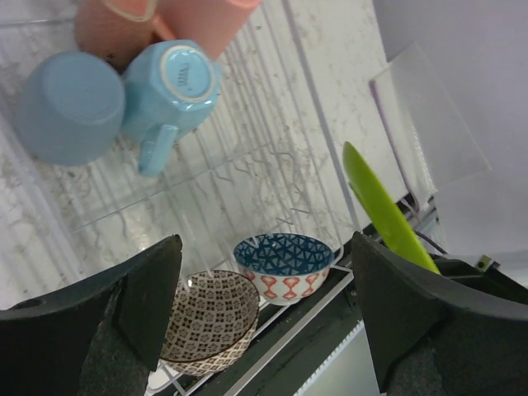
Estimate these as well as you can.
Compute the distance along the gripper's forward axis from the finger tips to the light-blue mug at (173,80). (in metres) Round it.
Ignoring sideways offset, the light-blue mug at (173,80) is ahead of the fingertips along the tool axis by 0.15 m.

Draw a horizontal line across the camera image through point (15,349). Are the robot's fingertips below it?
No.

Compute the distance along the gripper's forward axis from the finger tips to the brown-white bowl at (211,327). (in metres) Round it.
Ignoring sideways offset, the brown-white bowl at (211,327) is ahead of the fingertips along the tool axis by 0.04 m.

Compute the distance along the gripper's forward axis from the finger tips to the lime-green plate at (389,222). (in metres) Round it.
Ignoring sideways offset, the lime-green plate at (389,222) is ahead of the fingertips along the tool axis by 0.05 m.

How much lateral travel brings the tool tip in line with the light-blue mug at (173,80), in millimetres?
The left/right gap between the gripper fingers and the light-blue mug at (173,80) measures 73 mm left.

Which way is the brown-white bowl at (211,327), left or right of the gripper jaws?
To grasp the brown-white bowl at (211,327), the jaws have to slide left.

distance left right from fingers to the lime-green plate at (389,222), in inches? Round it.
The arm's lateral step to align the jaws with the lime-green plate at (389,222) is 3 in right.

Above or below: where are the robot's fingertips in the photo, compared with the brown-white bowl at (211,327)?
In the photo, the robot's fingertips are above the brown-white bowl at (211,327).

